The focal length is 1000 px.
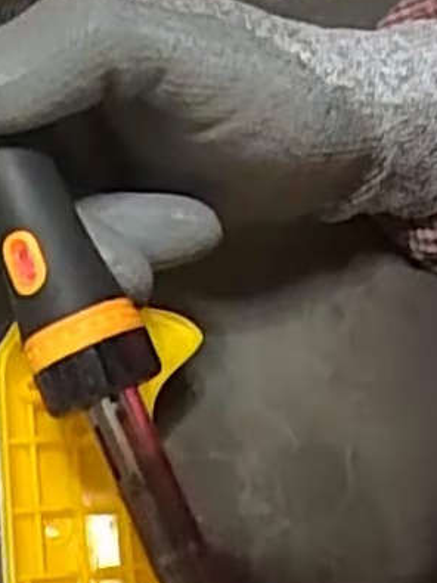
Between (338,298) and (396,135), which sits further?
(338,298)

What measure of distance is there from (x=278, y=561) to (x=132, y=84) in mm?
137

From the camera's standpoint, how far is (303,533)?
27.6cm

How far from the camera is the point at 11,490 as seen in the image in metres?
0.24

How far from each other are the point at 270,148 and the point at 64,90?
0.05 metres

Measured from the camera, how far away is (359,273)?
318 millimetres

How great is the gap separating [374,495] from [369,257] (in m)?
0.07

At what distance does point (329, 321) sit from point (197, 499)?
0.228 feet

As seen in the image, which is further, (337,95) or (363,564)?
(363,564)

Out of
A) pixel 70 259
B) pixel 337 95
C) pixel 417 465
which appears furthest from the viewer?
pixel 417 465

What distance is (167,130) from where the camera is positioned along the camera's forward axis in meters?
0.22

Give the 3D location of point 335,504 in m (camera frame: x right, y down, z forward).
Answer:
(0.031, 0.058, 0.281)

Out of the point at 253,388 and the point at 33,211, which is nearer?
the point at 33,211

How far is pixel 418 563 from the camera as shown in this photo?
0.28 meters

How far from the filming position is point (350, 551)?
0.902 feet

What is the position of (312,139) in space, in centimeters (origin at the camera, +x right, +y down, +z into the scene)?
(2.1, -3.5, 23.2)

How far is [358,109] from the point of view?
241mm

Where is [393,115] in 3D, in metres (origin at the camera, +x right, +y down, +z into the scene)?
(0.043, -0.043, 0.252)

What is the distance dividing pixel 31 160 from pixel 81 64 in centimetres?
2.5

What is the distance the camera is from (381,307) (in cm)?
31.4

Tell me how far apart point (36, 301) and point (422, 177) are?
12.7 centimetres

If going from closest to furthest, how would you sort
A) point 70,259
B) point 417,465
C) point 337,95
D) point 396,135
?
point 70,259 < point 337,95 < point 396,135 < point 417,465

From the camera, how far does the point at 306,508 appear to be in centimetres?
27.9
